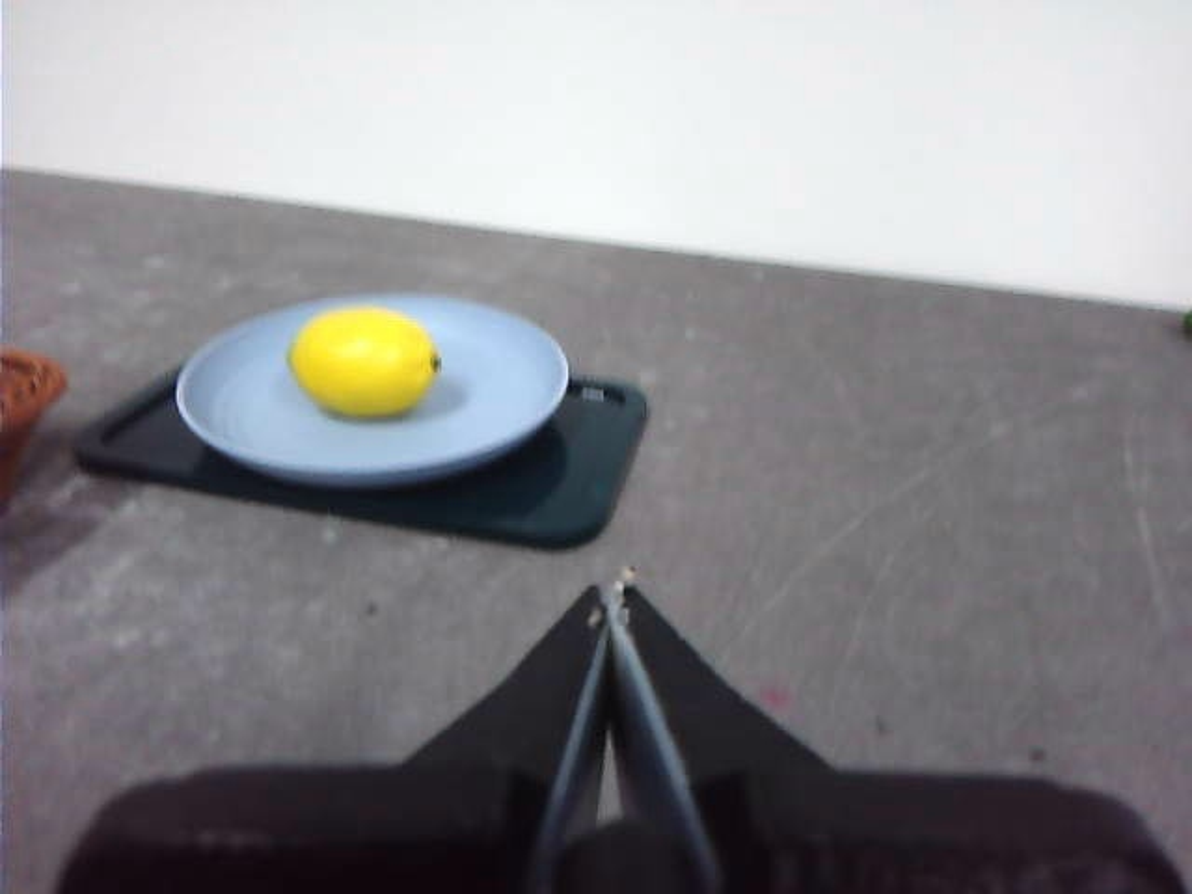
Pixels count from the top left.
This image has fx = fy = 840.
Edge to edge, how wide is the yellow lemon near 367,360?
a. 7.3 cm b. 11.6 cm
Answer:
a.
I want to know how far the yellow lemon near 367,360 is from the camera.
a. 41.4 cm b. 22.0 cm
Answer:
a.
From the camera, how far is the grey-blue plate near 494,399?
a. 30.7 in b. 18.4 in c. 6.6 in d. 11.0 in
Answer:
b.
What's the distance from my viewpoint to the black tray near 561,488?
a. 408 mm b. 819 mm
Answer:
a.
